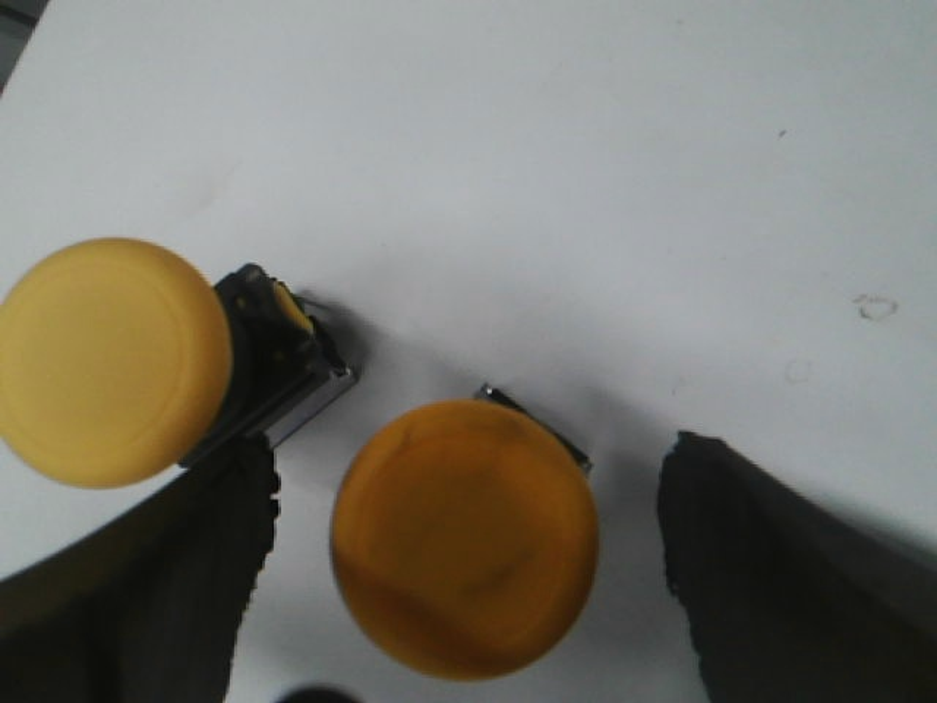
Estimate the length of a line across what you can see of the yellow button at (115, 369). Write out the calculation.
Actual span ≈ 3.7 cm
Edge pixels: (115, 239), (115, 485)
Span in pixels = 485 − 239 = 246 px
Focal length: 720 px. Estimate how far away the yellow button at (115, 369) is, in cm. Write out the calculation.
Distance = focal length × actual span ÷ span in pixels = 720 × 3.7 ÷ 246 = 10.8 cm
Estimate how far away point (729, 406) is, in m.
0.17
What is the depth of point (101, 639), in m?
0.07
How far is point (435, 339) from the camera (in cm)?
18.0
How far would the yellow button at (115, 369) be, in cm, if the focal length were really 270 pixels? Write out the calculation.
Distance = focal length × actual span ÷ span in pixels = 270 × 3.7 ÷ 246 = 4.1 cm
